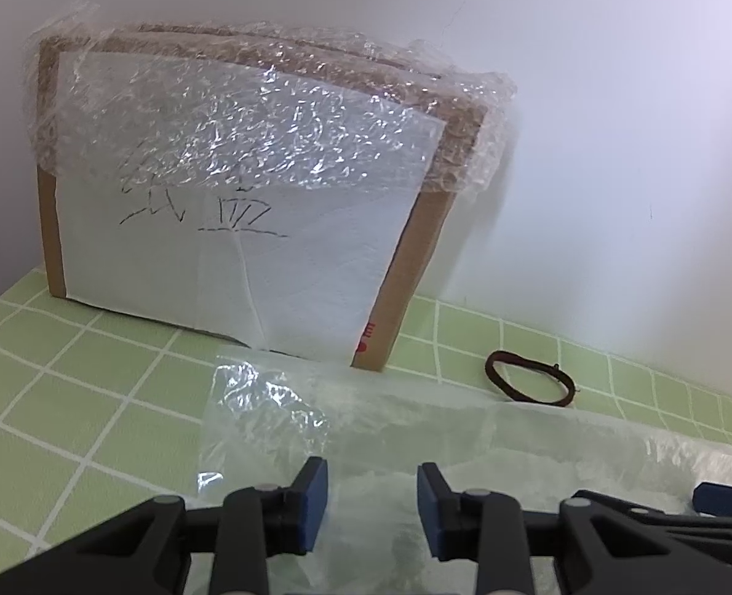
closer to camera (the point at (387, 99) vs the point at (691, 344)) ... the point at (387, 99)
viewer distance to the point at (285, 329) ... 0.226 metres
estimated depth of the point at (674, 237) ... 0.300 metres
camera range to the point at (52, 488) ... 0.140 metres
